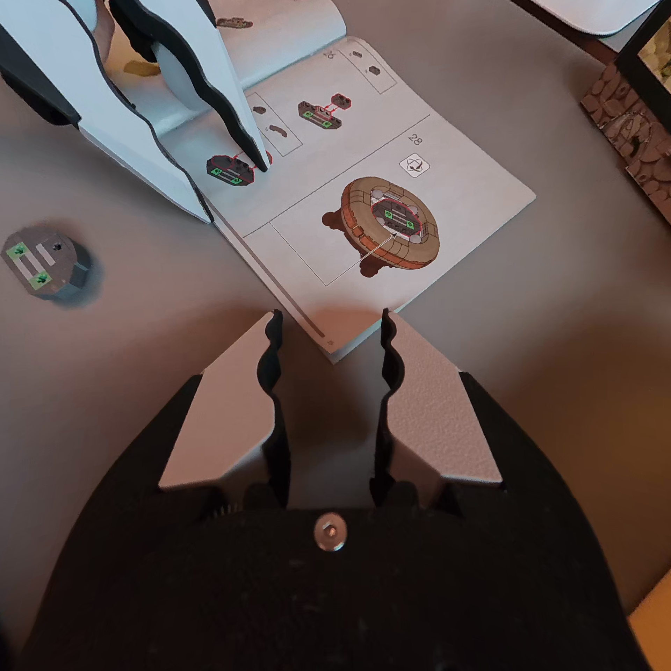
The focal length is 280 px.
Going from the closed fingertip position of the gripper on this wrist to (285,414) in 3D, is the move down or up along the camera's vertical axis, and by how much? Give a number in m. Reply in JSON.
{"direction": "down", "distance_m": 0.054}

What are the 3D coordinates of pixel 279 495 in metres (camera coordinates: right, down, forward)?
(-0.027, 0.077, 0.136)

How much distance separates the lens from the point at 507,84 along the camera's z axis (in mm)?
213

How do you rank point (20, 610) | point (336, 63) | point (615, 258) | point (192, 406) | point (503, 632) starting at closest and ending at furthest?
1. point (503, 632)
2. point (192, 406)
3. point (20, 610)
4. point (615, 258)
5. point (336, 63)

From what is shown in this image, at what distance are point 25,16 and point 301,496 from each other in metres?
0.225

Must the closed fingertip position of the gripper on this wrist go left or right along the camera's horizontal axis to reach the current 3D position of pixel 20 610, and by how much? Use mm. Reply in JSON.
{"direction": "left", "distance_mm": 135}

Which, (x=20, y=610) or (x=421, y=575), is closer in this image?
(x=421, y=575)

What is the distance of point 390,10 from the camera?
0.231 m

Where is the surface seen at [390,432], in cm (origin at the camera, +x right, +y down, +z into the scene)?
(1.4, 2.5, 7.3)

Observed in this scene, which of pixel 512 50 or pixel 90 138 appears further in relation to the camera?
pixel 512 50

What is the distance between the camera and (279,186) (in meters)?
0.184

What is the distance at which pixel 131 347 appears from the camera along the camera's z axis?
0.154 meters

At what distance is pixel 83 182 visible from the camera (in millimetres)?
181

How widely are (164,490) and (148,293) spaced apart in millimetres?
137

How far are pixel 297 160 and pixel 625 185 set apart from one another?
0.223 metres

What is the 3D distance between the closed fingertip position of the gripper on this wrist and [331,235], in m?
0.054

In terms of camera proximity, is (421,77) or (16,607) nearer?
(16,607)

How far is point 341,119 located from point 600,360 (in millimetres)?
225

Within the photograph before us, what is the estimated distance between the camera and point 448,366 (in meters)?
0.095

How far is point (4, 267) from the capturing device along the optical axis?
16.4cm

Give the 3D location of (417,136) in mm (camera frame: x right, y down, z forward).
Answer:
(58, -140, 198)

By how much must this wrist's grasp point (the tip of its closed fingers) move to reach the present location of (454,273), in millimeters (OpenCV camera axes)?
(74, -25, 18)

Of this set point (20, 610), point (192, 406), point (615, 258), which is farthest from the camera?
point (615, 258)

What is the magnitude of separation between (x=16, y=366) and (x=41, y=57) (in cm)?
14.2

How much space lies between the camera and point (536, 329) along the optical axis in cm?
16.3

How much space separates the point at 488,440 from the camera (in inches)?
2.78

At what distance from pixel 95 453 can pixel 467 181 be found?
0.268 m
